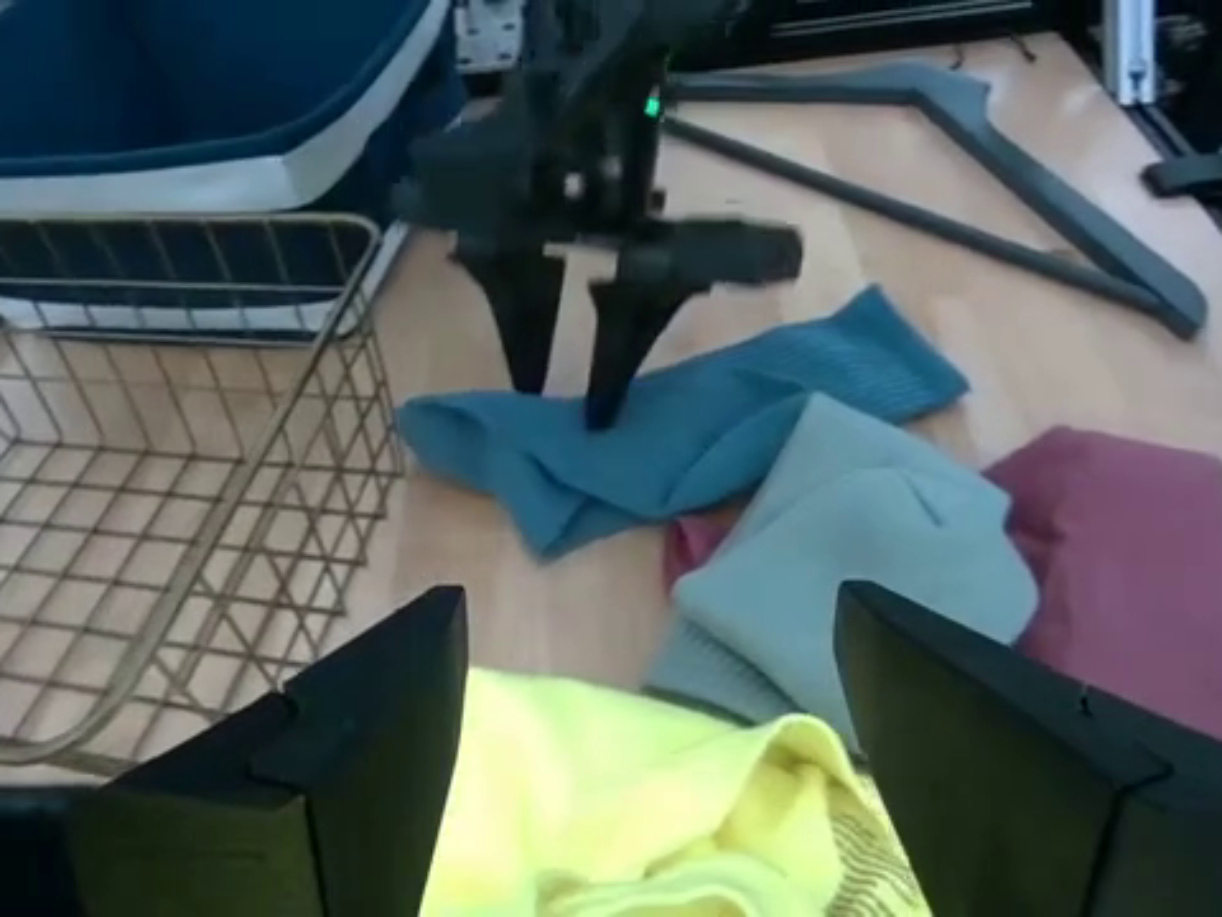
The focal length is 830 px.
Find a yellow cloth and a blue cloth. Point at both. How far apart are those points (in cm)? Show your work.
Yellow cloth: pixel (637, 816), depth ≈ 21.2 cm
Blue cloth: pixel (691, 436), depth ≈ 35.0 cm
Difference across the image ≈ 10.8 cm
Depth difference = 35.0 - 21.2 = 13.8 cm
Straight-line distance = √(difference across the image² + depth difference²) = √(10.8² + 13.8²) = 17.5 cm
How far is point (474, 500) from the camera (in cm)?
37.8
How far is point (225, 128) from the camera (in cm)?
63.0
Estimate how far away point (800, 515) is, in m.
0.30
